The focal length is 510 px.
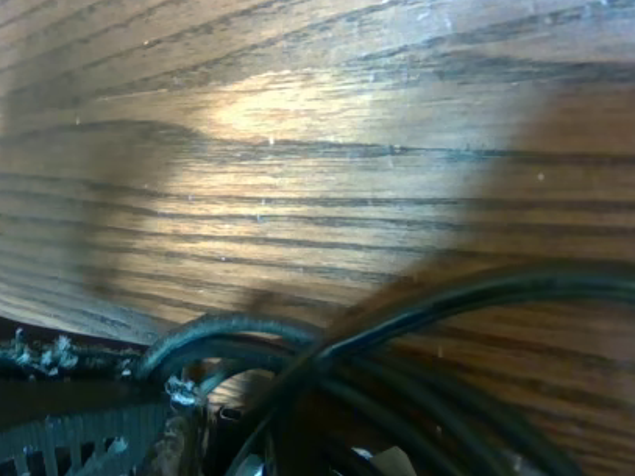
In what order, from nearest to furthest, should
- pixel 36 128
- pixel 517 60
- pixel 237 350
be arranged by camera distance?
1. pixel 517 60
2. pixel 237 350
3. pixel 36 128

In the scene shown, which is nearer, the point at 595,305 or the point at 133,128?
the point at 595,305

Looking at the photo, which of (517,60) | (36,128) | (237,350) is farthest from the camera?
(36,128)

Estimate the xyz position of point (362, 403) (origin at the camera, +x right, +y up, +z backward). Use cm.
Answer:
(0.8, -3.0, -9.4)

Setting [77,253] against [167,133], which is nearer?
[167,133]

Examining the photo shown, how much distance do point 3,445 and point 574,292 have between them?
0.091 meters

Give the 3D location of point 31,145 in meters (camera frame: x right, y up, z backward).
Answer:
(-0.076, 0.025, -0.127)

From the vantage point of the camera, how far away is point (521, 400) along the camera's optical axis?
0.285 feet

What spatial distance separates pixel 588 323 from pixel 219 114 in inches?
2.89

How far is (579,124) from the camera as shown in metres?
0.076

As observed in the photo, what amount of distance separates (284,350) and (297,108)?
1.83 inches

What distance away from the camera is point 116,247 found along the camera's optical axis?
4.74 inches

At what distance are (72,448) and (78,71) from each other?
8.4 centimetres

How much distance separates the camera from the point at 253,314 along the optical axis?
105 mm

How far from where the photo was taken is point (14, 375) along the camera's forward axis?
8.4cm

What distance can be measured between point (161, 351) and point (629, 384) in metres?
0.079

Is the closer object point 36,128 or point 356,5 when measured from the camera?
point 356,5

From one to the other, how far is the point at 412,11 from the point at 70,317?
0.373 ft

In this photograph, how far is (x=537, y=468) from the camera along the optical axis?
0.086 meters

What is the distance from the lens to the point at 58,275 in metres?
0.132

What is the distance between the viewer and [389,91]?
86mm

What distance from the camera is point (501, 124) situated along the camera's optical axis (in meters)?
0.080

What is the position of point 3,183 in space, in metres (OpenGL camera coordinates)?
(-0.090, 0.016, -0.135)
